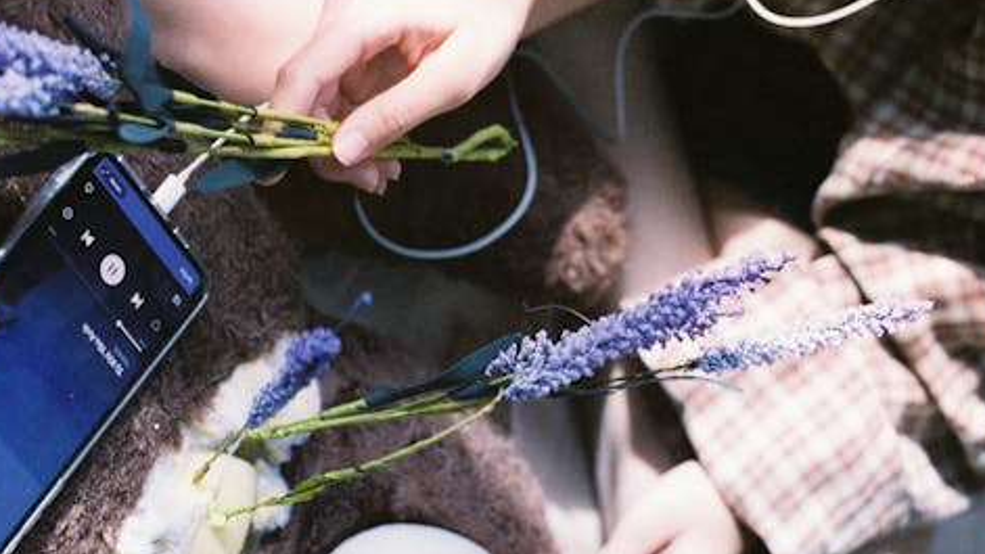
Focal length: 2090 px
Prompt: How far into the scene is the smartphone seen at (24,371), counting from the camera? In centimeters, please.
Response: 71.2 centimeters from the camera.

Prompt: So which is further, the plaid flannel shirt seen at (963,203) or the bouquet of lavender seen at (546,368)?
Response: My answer is the plaid flannel shirt.

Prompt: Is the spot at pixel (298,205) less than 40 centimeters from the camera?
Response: No.

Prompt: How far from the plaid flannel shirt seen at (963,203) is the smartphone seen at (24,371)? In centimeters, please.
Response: 43.3 centimeters or so.

